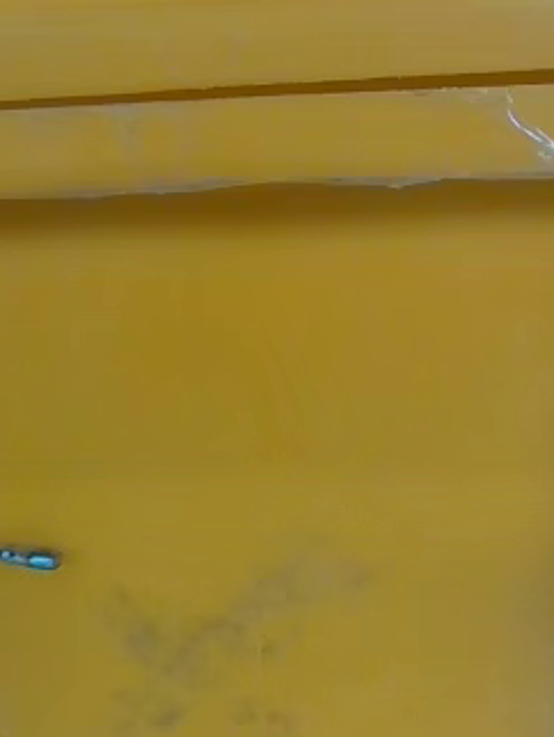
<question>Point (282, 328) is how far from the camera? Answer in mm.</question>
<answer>Around 241 mm.</answer>
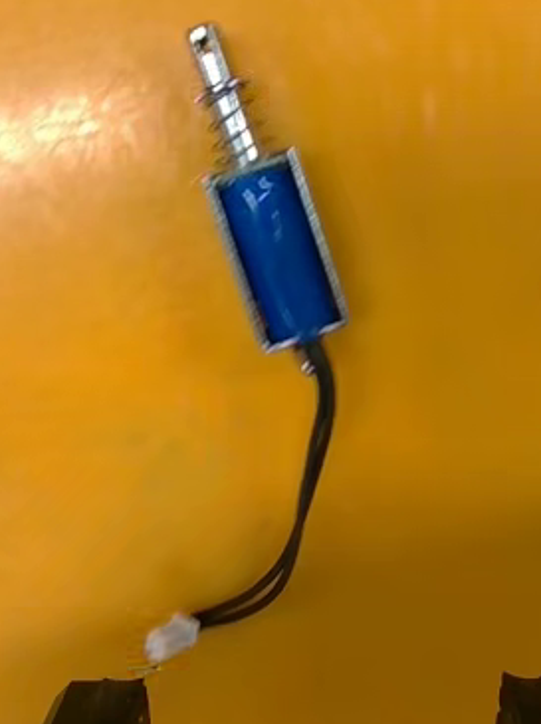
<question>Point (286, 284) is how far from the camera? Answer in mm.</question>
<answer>Around 127 mm.</answer>
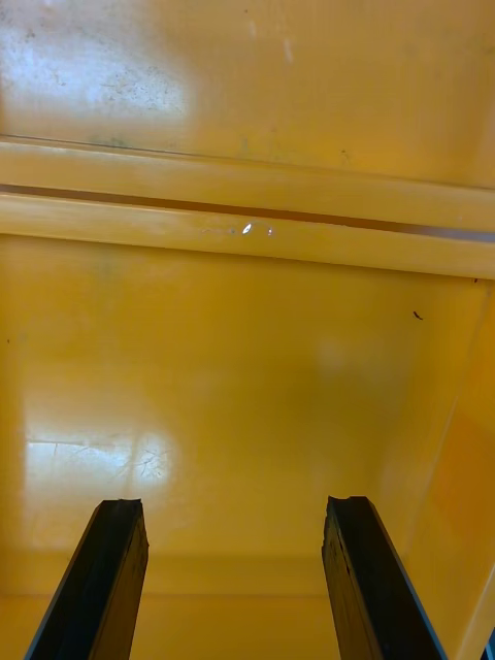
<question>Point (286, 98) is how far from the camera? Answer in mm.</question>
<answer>Around 200 mm.</answer>
